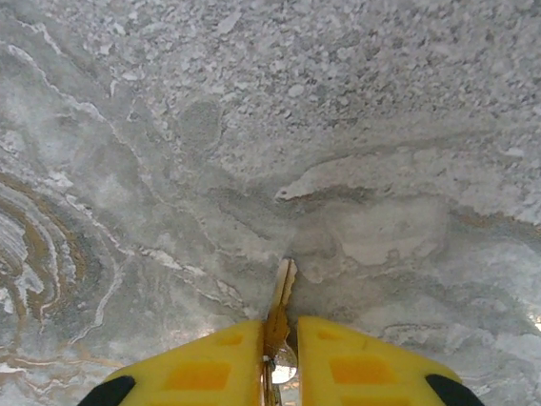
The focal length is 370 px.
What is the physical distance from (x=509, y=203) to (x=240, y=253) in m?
0.06

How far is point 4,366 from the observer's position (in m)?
0.11

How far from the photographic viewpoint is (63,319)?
4.16 inches

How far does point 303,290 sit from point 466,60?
6.3cm

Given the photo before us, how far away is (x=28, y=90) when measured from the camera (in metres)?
0.09

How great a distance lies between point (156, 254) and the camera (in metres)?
0.10

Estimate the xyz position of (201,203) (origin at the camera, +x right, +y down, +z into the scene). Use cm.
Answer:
(-1.7, 0.0, 9.1)

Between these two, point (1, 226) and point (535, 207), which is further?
point (1, 226)

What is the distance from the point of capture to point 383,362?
0.07 meters

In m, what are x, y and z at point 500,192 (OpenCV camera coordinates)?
(0.050, -0.002, 0.080)

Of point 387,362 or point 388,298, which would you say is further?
point 388,298

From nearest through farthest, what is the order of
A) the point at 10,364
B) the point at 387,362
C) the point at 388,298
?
1. the point at 387,362
2. the point at 388,298
3. the point at 10,364

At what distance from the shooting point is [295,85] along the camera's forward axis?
8.1 cm

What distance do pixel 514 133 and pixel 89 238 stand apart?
0.10 m

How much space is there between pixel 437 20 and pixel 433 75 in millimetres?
11

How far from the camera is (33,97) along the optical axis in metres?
0.09

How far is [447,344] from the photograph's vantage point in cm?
9.0

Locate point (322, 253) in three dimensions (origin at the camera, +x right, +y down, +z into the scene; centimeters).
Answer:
(1.2, 1.2, 8.9)

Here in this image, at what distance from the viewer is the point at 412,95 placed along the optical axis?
7.8cm

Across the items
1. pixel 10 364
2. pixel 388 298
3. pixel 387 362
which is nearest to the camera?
pixel 387 362

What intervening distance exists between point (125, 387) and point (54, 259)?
0.05m

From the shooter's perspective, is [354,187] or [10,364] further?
[10,364]
